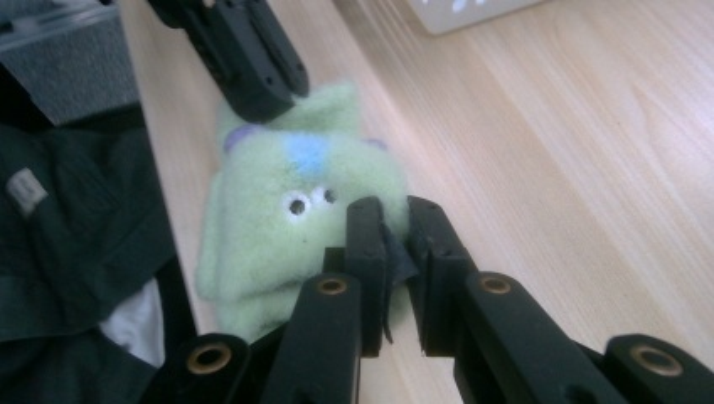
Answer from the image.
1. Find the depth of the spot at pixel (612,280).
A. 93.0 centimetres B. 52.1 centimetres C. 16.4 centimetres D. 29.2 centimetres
C
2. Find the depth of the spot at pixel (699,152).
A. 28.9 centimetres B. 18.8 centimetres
B
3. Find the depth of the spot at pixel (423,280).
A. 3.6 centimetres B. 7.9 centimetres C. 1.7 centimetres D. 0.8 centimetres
B
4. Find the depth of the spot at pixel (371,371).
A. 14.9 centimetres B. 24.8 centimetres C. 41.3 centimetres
A
